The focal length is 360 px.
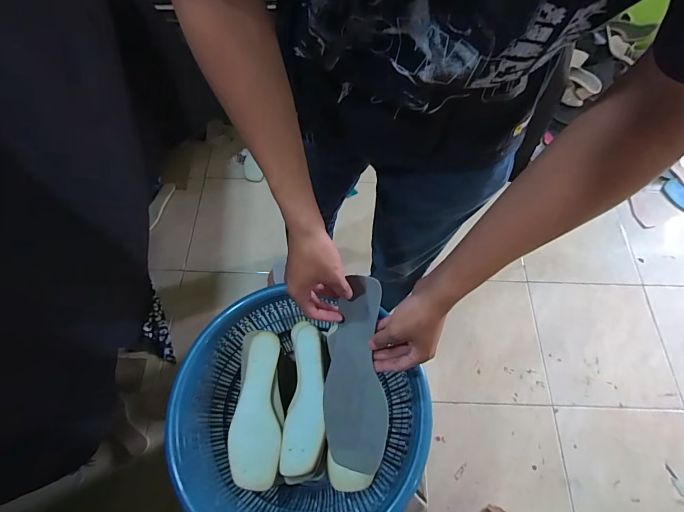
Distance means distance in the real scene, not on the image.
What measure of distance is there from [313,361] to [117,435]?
0.830 meters

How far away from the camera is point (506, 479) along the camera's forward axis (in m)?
1.008

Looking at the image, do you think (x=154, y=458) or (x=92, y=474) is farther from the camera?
(x=154, y=458)

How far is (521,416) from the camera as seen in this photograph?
109.1 cm

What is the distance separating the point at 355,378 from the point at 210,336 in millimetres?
263

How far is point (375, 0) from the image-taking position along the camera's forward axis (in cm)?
27.9

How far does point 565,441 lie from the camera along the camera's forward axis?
3.531ft

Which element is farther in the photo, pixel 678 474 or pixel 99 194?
pixel 678 474

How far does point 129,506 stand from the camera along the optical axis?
3.255 feet

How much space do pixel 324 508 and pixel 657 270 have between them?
1.466 metres

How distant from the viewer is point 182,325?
47.05 inches

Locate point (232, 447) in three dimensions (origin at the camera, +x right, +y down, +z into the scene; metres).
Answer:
(-0.177, 0.309, 0.581)

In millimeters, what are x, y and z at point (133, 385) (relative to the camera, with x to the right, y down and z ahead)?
(-644, 402, 1111)

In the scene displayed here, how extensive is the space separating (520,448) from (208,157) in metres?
1.509

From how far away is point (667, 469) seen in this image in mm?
1053

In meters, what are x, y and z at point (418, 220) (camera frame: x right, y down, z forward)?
(0.121, -0.056, 0.571)

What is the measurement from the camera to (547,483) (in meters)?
1.028

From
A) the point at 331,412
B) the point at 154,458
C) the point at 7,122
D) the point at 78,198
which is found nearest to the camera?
the point at 331,412

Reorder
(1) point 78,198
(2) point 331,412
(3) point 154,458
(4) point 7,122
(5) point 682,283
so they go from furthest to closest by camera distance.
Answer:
1. (5) point 682,283
2. (3) point 154,458
3. (1) point 78,198
4. (4) point 7,122
5. (2) point 331,412

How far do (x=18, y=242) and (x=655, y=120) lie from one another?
94.7 cm

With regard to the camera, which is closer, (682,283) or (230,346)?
(230,346)

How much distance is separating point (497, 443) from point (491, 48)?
1.114 meters

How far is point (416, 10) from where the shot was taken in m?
0.287
